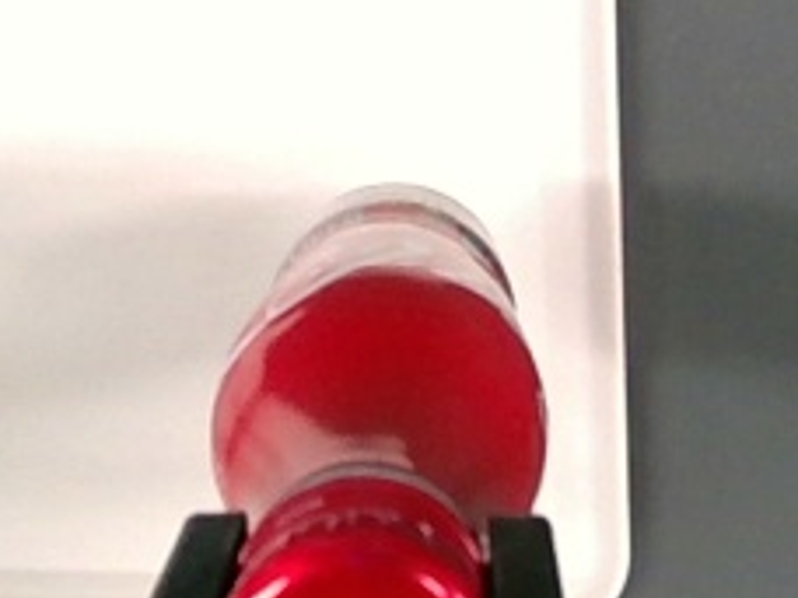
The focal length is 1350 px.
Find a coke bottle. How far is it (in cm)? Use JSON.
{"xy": [376, 424], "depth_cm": 17.4}
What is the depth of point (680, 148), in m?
0.401
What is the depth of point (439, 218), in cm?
27.4
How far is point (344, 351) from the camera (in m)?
0.186
